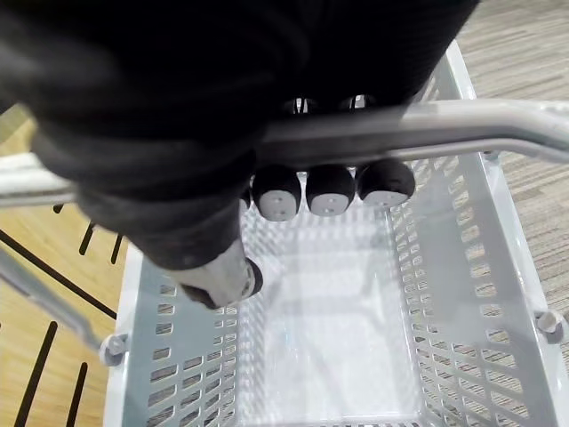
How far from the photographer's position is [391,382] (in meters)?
0.305

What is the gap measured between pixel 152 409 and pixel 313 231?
25.7 centimetres

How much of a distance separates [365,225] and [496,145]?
0.959 feet

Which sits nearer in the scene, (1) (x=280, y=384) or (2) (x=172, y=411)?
(2) (x=172, y=411)

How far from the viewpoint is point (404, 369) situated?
308mm

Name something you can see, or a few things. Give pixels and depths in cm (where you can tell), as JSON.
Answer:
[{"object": "grey handle", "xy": [444, 123], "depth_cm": 6.9}, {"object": "white mesh basket", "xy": [444, 293]}]

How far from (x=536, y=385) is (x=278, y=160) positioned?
0.179 metres

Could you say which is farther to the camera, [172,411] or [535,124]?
[172,411]

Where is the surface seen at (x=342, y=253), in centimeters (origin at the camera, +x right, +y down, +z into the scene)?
(8.6, 4.0, 35.5)

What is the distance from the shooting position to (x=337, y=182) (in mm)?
82

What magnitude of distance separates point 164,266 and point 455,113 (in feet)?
0.288

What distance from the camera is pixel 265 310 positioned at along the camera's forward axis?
1.120 feet

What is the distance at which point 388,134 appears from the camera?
0.072 metres

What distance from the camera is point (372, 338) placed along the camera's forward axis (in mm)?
324

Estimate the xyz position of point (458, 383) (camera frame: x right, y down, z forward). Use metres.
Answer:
(0.149, 0.132, 0.220)

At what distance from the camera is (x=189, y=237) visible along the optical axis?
0.216 ft

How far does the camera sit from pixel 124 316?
0.171 meters

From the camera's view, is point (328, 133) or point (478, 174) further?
point (478, 174)
